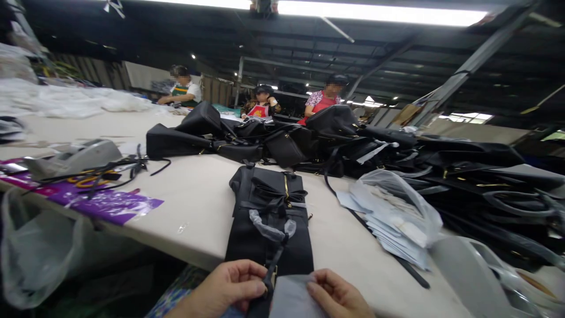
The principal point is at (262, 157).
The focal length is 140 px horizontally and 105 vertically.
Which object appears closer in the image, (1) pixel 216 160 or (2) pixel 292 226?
(2) pixel 292 226

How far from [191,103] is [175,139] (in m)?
1.686

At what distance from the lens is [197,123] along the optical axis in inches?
28.74

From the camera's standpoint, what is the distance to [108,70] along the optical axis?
109.58 inches

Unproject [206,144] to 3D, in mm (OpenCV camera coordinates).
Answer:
(-290, -87, 715)

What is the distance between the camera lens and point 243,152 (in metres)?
0.693

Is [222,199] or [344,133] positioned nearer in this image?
[222,199]

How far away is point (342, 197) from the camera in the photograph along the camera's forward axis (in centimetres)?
56.4

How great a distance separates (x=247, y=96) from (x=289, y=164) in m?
3.247

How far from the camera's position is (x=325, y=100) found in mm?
1554

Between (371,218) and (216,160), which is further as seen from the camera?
(216,160)

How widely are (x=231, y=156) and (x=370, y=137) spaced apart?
0.686 meters

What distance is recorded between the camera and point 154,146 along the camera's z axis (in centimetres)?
58.4

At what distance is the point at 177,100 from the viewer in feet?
5.829

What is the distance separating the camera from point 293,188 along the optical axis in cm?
49.7

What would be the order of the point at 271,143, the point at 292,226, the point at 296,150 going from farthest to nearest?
the point at 271,143 → the point at 296,150 → the point at 292,226

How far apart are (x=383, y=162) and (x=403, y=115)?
0.904m

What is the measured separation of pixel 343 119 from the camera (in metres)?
0.689

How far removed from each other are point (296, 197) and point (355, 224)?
22.8cm

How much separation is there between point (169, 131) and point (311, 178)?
2.304 ft

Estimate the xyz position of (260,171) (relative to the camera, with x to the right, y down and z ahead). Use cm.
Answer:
(-0.6, 7.1, 52.3)

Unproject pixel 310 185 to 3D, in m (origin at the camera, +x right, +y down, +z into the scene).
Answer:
(0.212, 0.164, 0.613)

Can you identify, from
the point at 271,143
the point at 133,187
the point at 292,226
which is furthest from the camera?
the point at 271,143
